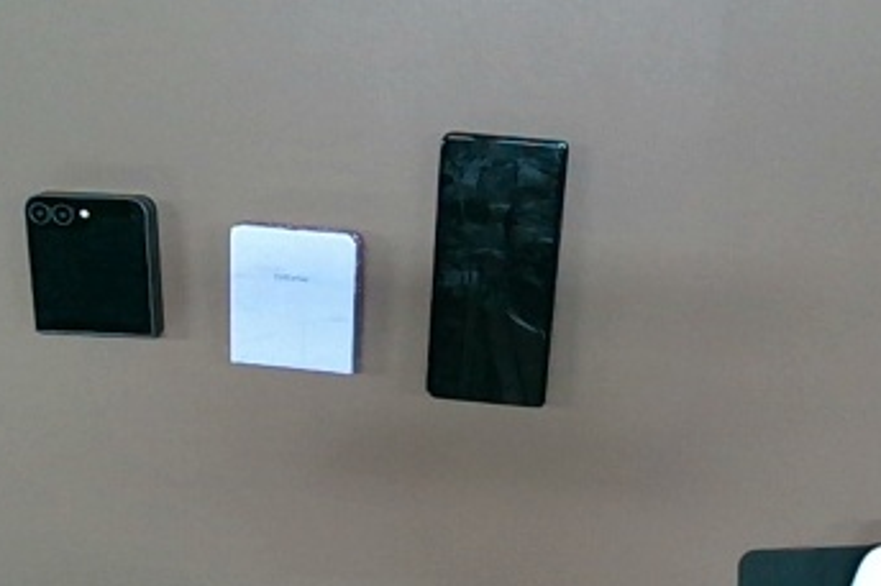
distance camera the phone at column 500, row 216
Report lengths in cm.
56.7
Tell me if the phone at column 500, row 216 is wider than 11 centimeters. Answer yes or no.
No
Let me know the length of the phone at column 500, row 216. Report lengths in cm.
15.4
